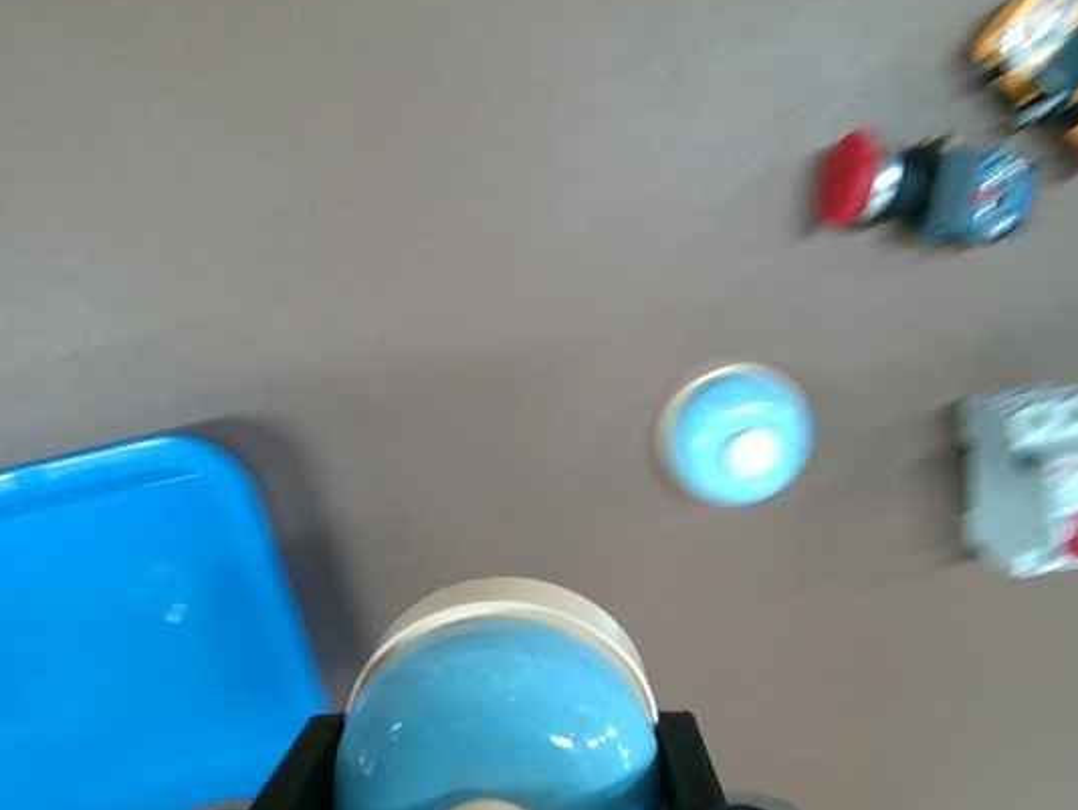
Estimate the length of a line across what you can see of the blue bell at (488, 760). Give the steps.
Physical size ≈ 5.4 cm
Opposite edges: (338, 760), (659, 760)
Size in pixels = 659 − 338 = 321 px
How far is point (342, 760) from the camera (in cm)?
13.3
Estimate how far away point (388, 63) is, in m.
0.325
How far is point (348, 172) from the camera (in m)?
0.335
